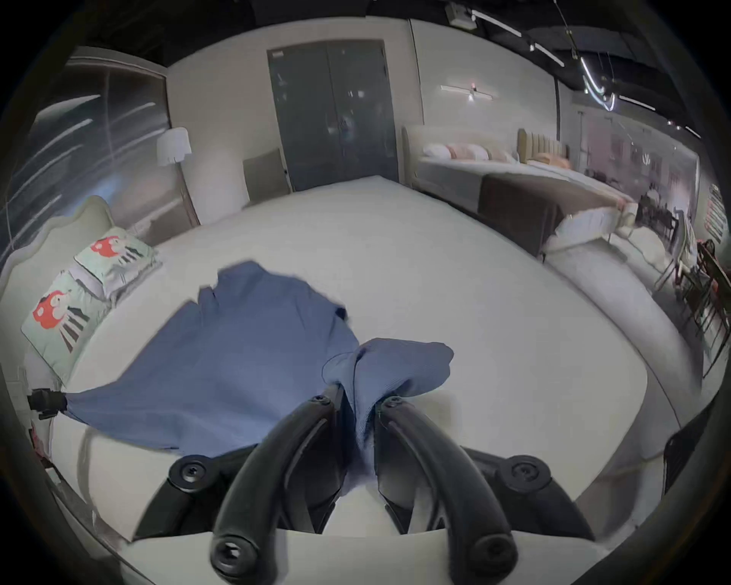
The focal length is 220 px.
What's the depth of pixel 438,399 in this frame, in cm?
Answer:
20.8 cm or so.
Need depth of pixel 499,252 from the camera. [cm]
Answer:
That's 41.8 cm.
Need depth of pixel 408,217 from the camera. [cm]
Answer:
Looks like 60.7 cm.
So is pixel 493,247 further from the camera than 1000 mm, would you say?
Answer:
No.
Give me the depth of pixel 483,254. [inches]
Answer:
16.3 in, roughly.
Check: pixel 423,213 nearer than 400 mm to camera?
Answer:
No.
